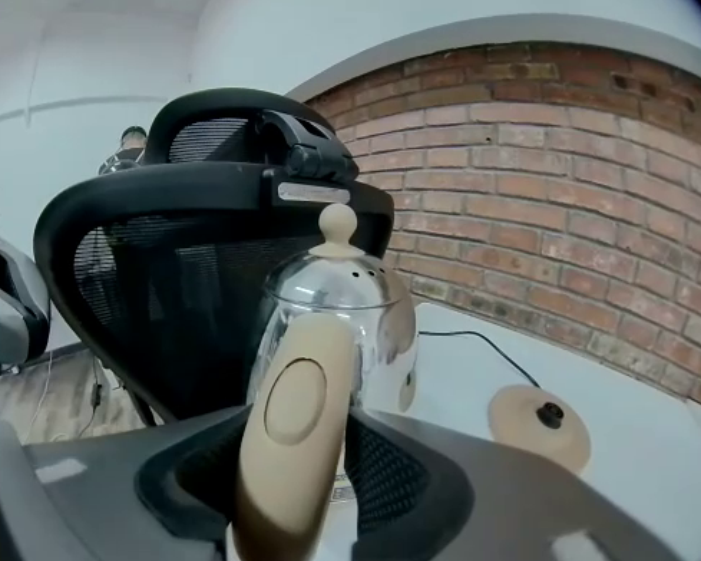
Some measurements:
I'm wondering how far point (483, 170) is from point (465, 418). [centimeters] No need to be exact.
That's roughly 54 cm.
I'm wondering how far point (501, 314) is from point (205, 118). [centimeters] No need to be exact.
That's roughly 69 cm.
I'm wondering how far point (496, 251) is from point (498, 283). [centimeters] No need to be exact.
That's roughly 8 cm.
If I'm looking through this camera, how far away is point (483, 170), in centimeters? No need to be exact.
About 49 cm from the camera.
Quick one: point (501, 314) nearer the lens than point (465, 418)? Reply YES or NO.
NO
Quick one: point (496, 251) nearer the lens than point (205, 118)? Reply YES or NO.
NO
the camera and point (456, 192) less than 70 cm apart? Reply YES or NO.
YES
